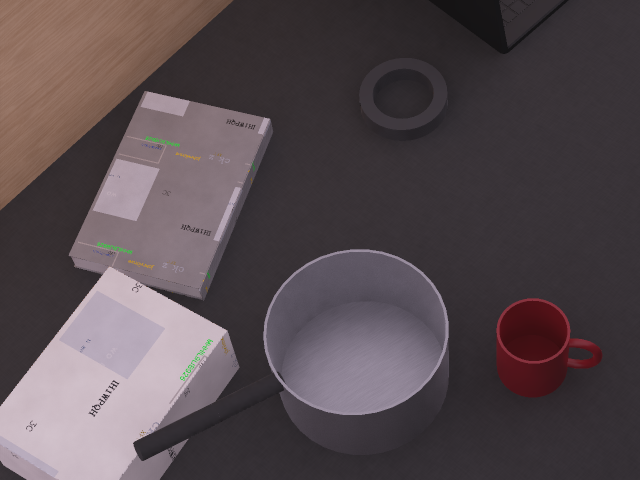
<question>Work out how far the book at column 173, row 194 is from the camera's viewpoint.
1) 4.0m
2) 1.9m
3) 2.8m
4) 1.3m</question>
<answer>2) 1.9m</answer>
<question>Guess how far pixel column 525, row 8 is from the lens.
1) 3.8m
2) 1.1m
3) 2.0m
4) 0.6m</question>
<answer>3) 2.0m</answer>
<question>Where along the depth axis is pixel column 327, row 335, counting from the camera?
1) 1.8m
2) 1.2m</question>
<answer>1) 1.8m</answer>
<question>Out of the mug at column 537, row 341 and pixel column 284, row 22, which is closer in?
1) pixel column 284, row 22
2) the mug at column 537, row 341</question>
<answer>2) the mug at column 537, row 341</answer>
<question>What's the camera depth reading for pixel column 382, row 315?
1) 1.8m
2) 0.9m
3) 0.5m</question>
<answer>1) 1.8m</answer>
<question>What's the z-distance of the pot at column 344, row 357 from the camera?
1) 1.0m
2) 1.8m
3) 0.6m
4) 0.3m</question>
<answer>2) 1.8m</answer>
